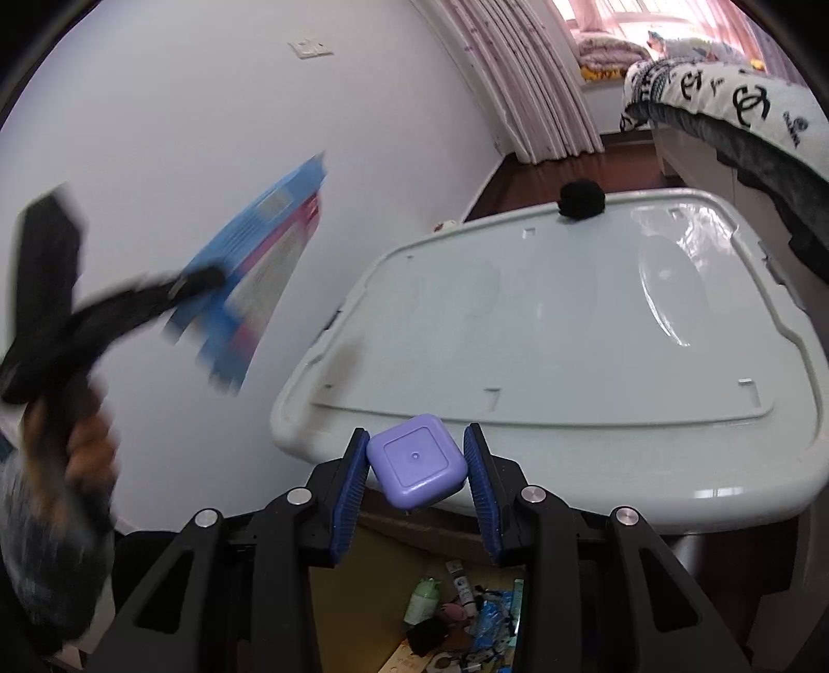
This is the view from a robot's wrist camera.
> Before I do anything, I need to know how wide the small square purple case is. Use inches. Leave out the unit.
1.2
> Guess how far the black fuzzy ball is from the lens. Use inches. Leave out the unit.
13.8
> How far does the camera sit from the lid, in inches? Leave out the unit.
11.1
